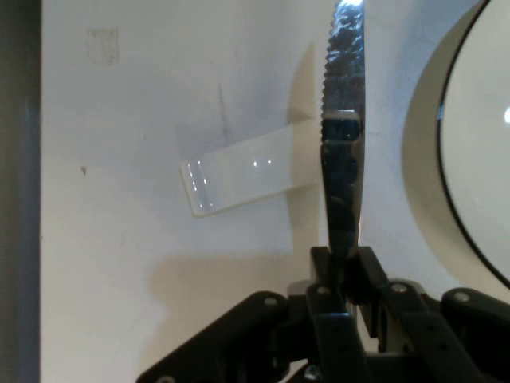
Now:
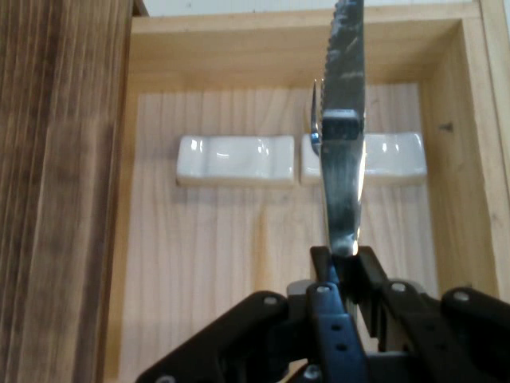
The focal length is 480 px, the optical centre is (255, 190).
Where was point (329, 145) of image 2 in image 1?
moved
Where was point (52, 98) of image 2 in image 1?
out of view
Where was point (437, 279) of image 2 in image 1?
out of view
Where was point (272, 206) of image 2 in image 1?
out of view
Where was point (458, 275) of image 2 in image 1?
out of view
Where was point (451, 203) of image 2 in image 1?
out of view
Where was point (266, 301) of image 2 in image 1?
on the gripper
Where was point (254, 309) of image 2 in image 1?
on the gripper
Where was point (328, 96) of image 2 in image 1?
moved
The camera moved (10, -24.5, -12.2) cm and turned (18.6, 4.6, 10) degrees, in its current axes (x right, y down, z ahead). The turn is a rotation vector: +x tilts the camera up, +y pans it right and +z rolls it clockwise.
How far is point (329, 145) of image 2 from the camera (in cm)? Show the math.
Same point in image 1: it moved, so can't triangulate
Depth by eye: about 16.1 cm
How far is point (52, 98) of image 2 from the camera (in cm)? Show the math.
Same point in image 1: out of view, so can't triangulate
Depth by eye: about 35.1 cm
